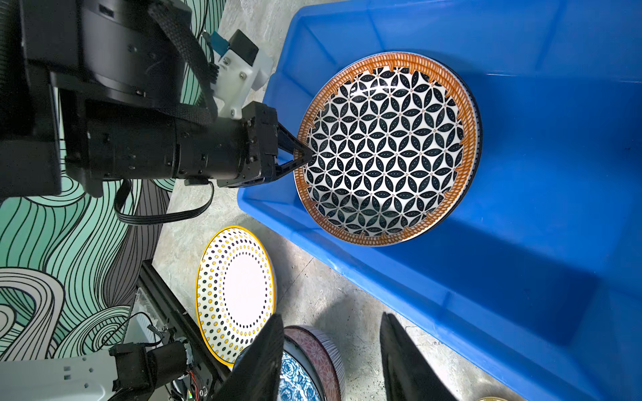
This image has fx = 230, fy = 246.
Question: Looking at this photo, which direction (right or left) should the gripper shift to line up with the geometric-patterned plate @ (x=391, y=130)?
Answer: right

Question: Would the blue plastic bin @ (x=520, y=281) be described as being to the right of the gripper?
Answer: Yes

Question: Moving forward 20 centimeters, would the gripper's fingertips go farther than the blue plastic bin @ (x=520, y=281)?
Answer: Yes

